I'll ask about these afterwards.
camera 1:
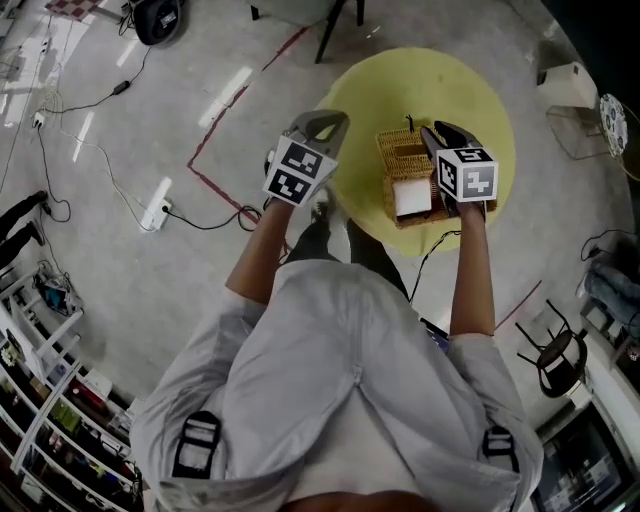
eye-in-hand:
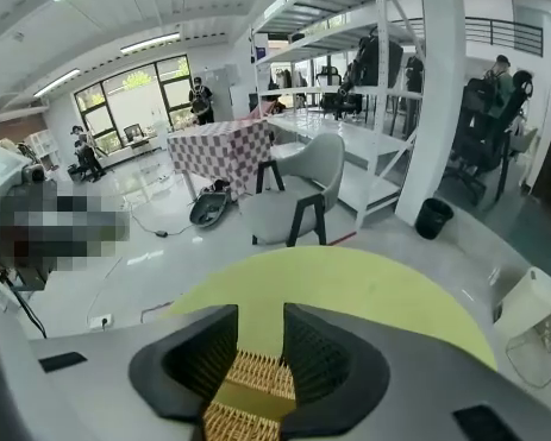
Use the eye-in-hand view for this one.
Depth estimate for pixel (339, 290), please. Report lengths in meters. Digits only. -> 0.31
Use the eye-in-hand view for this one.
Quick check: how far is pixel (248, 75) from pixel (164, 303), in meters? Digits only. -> 5.67
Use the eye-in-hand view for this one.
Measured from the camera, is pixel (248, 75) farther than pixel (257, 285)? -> yes
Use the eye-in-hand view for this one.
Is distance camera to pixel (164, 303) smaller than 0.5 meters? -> no
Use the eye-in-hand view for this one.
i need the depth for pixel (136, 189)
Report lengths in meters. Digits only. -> 2.44
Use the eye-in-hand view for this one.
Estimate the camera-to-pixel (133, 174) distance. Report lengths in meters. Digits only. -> 3.07
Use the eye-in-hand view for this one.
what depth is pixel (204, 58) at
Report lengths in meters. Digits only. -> 3.57
